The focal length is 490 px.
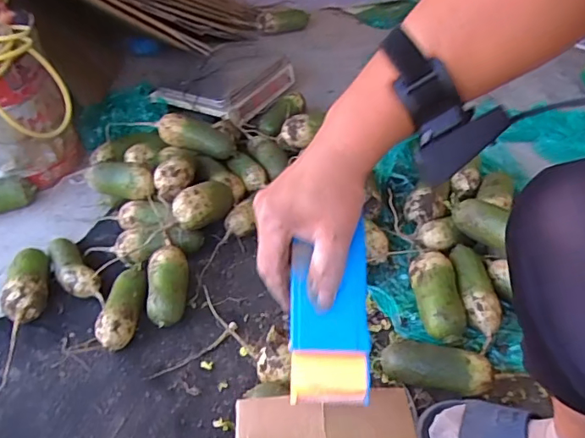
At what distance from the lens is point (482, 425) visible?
640 mm

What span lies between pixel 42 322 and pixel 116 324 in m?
0.163

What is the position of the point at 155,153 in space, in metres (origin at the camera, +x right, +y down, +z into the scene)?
(-0.305, -0.145, 1.092)

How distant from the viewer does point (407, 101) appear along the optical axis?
352 mm

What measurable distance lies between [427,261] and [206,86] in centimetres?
70.2

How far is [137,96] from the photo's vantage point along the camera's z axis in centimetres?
124.0

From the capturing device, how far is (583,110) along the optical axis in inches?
46.92

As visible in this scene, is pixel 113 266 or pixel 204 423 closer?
pixel 204 423

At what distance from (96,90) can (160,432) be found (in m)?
1.073

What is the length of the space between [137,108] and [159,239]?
44.5 cm

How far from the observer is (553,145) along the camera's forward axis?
117.4cm

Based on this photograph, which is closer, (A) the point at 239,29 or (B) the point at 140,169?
(B) the point at 140,169

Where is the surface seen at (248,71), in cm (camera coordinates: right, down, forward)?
(-11.7, -38.7, 131.1)

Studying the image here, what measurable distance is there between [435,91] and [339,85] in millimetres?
1106

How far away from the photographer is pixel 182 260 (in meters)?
0.865

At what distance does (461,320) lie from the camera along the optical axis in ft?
2.515

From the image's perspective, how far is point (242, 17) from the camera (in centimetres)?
162.2

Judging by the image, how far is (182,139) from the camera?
1.069 meters

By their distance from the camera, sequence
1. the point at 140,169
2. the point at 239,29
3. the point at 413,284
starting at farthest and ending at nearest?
the point at 239,29 → the point at 140,169 → the point at 413,284

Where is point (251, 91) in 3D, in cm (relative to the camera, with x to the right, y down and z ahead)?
(-10.5, -31.7, 124.4)

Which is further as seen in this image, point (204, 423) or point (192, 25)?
point (192, 25)

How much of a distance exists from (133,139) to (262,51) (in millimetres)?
505

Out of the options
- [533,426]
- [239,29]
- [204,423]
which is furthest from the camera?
[239,29]
